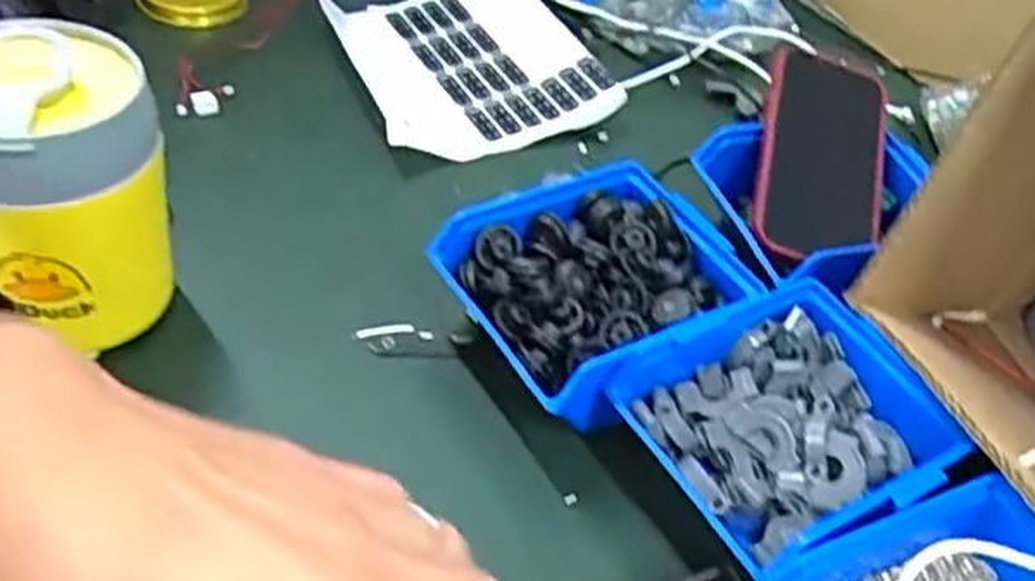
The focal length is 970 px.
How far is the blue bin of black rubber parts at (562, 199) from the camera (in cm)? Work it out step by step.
Endpoints: (445, 221), (618, 420)
Real size ~ 13.6 cm
Size in pixels = sqrt((618 - 445)**2 + (420 - 221)**2) = 264 px
Distance from the camera = focal length * real size / size in pixels = 970 * 13.6 / 264 = 50.0 cm
